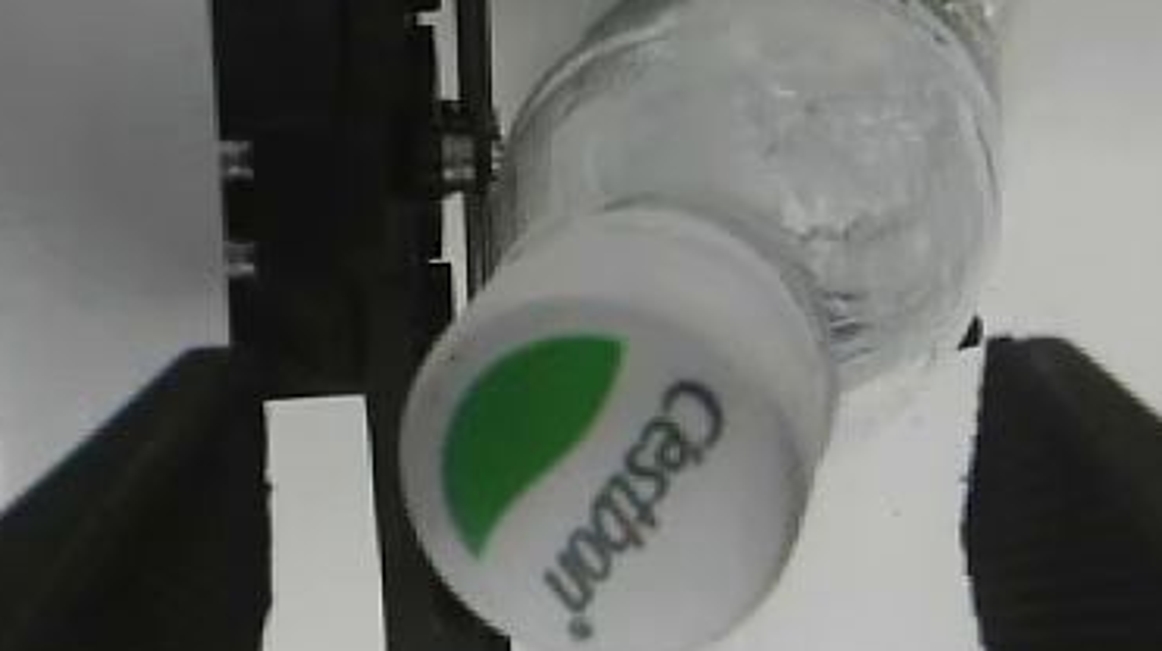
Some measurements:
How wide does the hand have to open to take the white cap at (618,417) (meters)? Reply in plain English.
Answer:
For the white cap at (618,417), the width is 0.032 m.
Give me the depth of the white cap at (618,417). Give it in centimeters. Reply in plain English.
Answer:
The camera is separated from the white cap at (618,417) by 11.8 cm.
